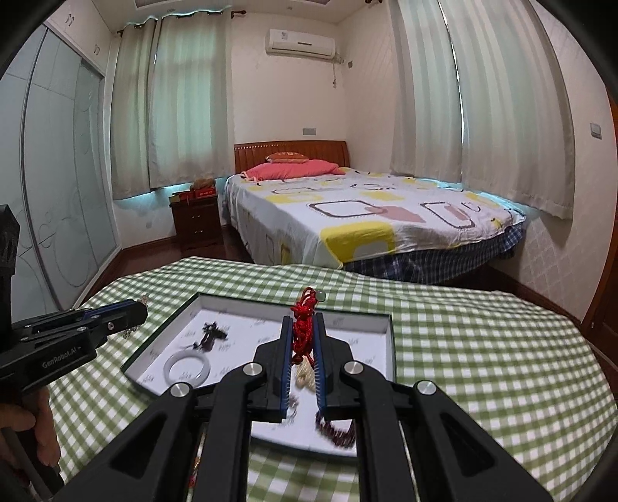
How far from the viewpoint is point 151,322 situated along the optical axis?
37.1cm

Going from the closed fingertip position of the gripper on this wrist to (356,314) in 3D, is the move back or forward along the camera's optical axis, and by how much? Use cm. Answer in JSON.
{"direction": "forward", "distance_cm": 20.3}

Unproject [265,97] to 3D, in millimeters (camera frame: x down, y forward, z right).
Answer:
(-1850, 2123, -397)

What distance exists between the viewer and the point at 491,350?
0.257 metres

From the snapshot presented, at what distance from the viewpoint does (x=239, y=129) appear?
7.123 feet

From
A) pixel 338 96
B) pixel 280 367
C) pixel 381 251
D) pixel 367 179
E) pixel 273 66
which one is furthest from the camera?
pixel 338 96

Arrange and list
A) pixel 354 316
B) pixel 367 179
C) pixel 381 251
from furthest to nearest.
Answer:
pixel 367 179
pixel 381 251
pixel 354 316

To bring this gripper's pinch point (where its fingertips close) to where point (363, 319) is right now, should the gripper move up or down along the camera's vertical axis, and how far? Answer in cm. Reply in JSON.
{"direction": "down", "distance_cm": 4.3}

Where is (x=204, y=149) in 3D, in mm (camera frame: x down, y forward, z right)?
(-1171, 2047, -975)

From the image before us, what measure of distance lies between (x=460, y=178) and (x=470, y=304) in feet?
4.961

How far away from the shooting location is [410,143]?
5.557 ft

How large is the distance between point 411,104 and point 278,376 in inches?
86.33

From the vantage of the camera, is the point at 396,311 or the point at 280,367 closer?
the point at 280,367

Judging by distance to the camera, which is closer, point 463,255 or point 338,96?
point 463,255

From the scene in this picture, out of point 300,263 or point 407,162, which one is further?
point 407,162

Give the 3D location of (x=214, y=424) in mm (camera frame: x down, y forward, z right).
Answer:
(41, 48, -22)

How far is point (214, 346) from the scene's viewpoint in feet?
1.053

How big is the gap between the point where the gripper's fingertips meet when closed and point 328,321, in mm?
226

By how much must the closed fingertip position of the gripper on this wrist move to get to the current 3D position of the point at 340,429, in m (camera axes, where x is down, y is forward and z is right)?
(0.128, 0.065, 0.038)

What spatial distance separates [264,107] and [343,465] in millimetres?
2814

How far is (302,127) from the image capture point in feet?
7.960

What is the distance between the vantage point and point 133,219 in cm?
205.5

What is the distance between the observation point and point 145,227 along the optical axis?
7.038ft

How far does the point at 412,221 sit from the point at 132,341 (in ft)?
2.550

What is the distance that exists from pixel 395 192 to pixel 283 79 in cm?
209.1

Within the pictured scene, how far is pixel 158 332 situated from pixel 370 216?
623 mm

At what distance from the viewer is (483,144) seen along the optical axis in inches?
41.74
